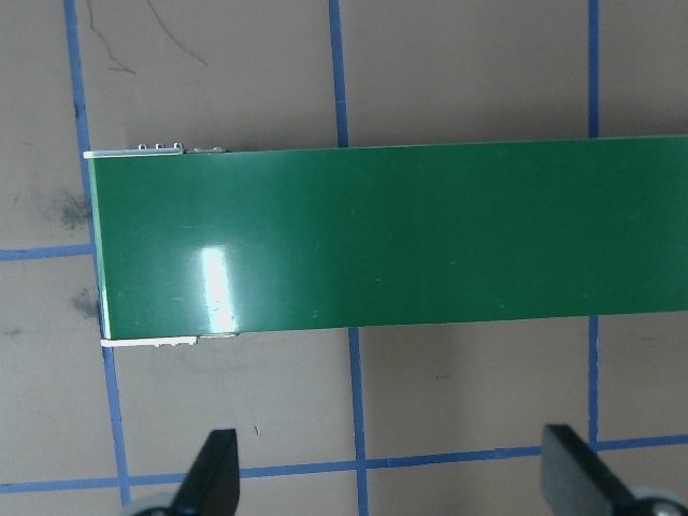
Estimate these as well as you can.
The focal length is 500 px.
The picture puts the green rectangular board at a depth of 40.9cm.
